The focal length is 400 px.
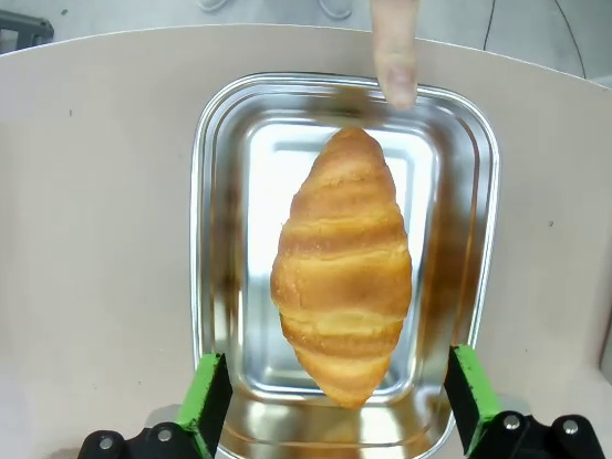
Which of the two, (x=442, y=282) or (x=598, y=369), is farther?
(x=598, y=369)

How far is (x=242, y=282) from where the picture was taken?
0.717ft

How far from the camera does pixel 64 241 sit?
0.713 feet

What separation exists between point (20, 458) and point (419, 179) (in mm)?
398

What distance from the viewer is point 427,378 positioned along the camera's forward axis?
0.695 ft

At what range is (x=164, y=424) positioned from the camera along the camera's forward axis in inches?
3.86

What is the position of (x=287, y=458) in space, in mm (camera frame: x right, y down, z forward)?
(-10, 117, 182)

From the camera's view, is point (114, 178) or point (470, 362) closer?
point (470, 362)

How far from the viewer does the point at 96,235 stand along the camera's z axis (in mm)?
217

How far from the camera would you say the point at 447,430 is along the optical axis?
0.18 meters

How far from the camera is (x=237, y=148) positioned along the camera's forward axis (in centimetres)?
19.6

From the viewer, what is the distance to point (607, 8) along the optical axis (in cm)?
98.2

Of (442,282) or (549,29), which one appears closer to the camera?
(442,282)

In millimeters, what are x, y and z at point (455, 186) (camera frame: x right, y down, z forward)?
(74, -22, 187)

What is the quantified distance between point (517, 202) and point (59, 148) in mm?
276

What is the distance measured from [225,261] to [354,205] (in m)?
0.07

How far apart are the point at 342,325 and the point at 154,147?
0.14 m
